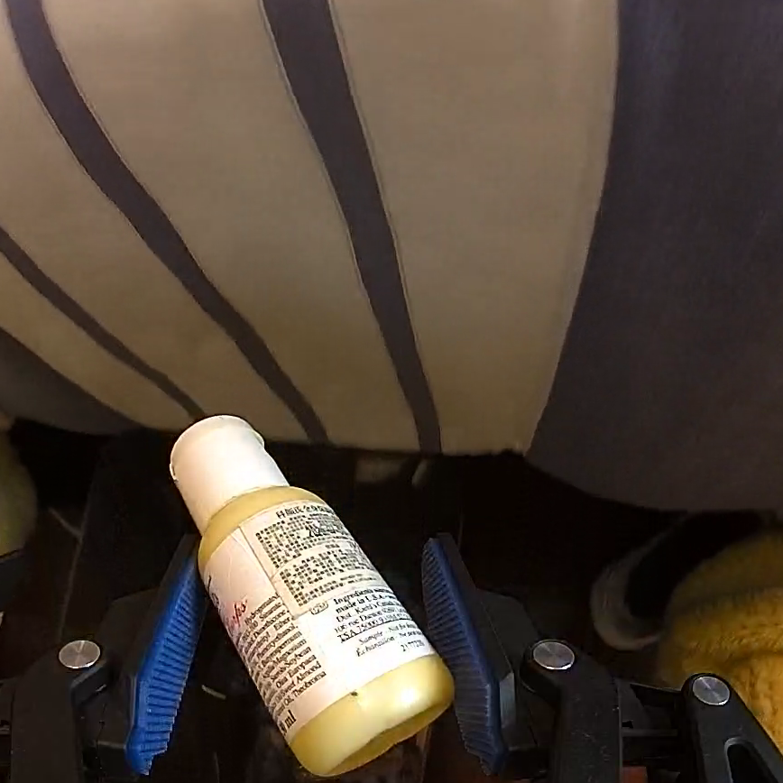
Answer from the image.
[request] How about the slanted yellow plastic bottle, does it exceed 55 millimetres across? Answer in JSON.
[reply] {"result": false}
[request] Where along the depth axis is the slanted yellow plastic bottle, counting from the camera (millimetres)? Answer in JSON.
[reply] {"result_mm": 86}
